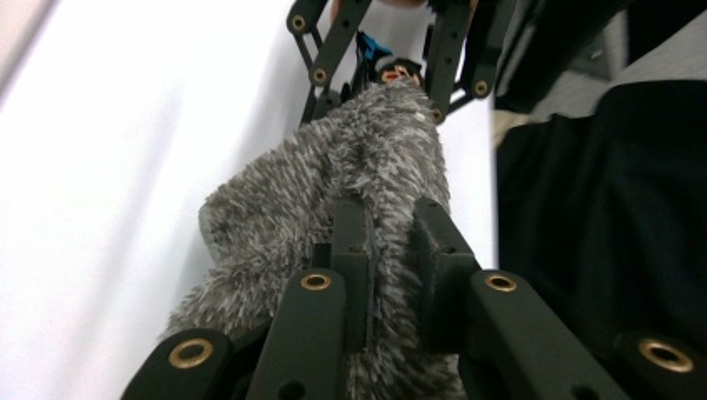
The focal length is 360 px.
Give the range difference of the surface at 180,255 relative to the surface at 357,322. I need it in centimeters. about 10.8 centimetres
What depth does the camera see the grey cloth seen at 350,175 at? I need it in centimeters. about 9.0 centimetres
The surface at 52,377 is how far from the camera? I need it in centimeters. about 15.2 centimetres
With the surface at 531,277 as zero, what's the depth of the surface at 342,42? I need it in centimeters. about -11.9 centimetres
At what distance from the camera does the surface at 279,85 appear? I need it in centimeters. about 22.5 centimetres
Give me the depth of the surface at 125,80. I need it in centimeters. about 20.8 centimetres
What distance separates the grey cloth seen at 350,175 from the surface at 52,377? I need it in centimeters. about 16.3 centimetres
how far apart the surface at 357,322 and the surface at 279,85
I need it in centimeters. about 18.7 centimetres
